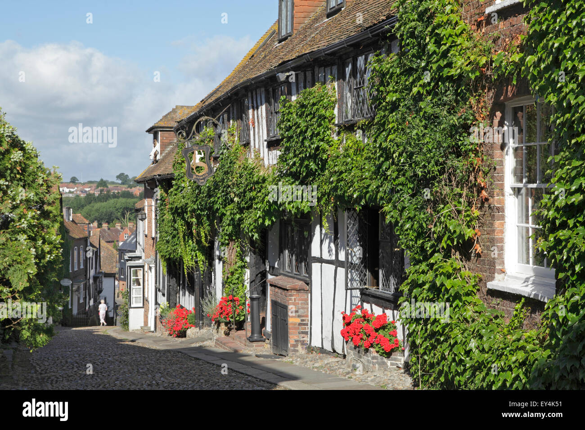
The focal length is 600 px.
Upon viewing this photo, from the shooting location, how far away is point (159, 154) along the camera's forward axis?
2878 centimetres

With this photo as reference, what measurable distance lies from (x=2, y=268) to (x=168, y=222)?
1341 centimetres

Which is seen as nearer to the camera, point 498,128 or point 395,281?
point 498,128

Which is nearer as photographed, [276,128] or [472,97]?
[472,97]

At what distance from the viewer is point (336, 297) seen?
1162cm

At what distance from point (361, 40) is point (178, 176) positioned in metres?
11.7

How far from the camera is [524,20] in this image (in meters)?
6.41

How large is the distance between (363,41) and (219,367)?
689 centimetres

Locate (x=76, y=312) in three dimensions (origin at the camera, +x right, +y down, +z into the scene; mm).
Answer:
(-19479, 8817, 53688)

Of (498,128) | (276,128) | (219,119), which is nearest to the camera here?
(498,128)

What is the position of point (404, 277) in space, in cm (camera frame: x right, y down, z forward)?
(177, 99, 943)

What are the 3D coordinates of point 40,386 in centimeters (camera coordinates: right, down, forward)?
(-400, 272, 945)

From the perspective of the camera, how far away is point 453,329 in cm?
737

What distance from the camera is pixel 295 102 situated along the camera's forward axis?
12.1 meters

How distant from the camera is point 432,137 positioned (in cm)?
770

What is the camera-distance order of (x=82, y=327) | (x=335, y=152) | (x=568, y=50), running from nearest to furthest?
(x=568, y=50) < (x=335, y=152) < (x=82, y=327)

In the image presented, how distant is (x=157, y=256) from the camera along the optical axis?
28062 mm

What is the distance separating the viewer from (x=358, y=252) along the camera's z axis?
35.5 ft

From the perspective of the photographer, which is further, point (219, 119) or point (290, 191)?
point (219, 119)

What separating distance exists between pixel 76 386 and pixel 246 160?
7.22 metres

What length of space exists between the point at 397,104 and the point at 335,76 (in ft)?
9.33

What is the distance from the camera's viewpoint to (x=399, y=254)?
32.0 ft

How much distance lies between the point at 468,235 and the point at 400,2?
11.6 feet
